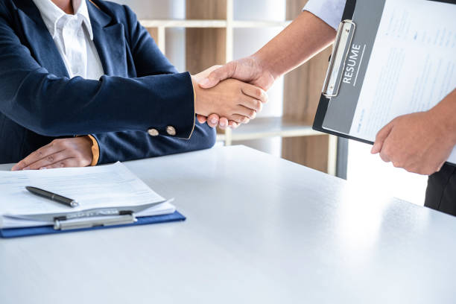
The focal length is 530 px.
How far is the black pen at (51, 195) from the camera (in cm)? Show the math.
Edge pixels: (25, 187), (77, 205)
True span parallel to the image plane ≈ 9.3 cm
Span in pixels = √((77 - 25)² + (205 - 187)²) = 55 px
Depth = focal length × true span / span in pixels = 530 × 9.3 / 55 = 89.6 cm
